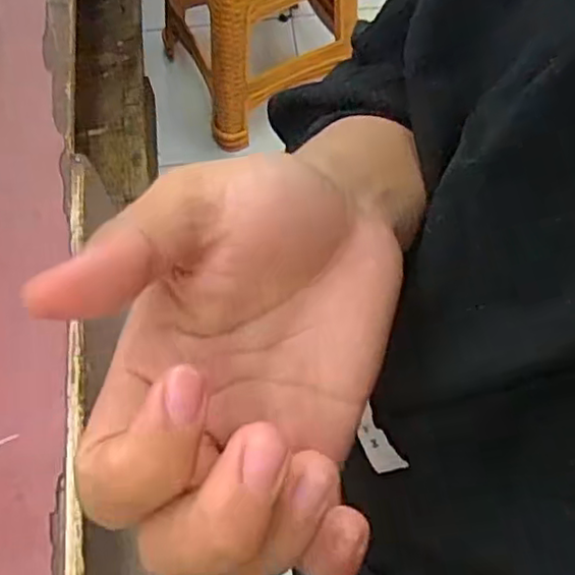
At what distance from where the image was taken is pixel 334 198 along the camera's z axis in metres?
0.212

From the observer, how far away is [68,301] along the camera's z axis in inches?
5.81

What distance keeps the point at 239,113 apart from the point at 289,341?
129.9 cm

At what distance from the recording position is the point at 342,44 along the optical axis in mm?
1401

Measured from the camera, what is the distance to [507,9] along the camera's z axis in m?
0.258

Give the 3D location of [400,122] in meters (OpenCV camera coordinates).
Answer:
(0.052, -0.078, 0.313)

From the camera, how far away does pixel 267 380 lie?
203 mm

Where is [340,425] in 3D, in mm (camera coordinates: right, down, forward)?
(14, 39, 208)

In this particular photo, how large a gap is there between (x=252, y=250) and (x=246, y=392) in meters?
0.041

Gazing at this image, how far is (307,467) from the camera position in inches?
6.50

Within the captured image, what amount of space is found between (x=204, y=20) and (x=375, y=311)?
1.501 metres

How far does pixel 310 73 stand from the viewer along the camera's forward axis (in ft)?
4.652

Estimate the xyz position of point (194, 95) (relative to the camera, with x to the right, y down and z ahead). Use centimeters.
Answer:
(-23.8, -49.6, 164.6)

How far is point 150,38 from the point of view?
1.640 metres

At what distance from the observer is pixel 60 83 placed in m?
0.711
